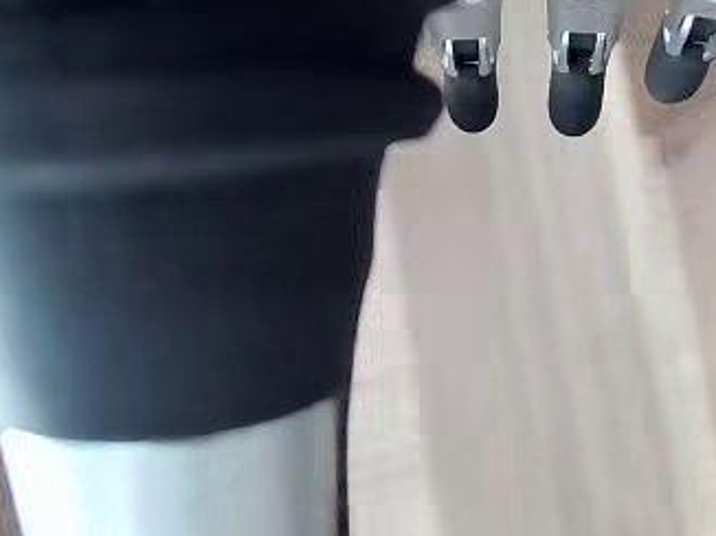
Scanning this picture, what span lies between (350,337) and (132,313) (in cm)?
2.2

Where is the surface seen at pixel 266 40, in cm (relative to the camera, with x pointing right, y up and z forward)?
(-0.7, 1.8, 5.6)

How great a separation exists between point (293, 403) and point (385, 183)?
22.26 inches

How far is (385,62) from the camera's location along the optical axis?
0.204ft

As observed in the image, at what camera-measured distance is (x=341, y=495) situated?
0.272 feet

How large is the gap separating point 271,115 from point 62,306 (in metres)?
0.024

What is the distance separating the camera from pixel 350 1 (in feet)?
0.195

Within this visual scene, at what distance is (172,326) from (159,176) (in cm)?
1.3

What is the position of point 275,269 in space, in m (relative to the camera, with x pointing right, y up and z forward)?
(-0.007, 0.000, 0.062)

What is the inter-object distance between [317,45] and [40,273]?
1.17 inches

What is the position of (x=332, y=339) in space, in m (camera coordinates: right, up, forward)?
(-0.002, -0.007, 0.068)

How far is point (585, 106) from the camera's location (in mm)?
191

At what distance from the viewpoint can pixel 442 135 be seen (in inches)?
19.89

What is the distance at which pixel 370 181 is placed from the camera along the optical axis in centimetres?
6.8

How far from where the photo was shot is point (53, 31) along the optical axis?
0.175 feet

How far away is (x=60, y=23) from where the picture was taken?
0.174 ft

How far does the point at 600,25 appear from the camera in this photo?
0.152 m
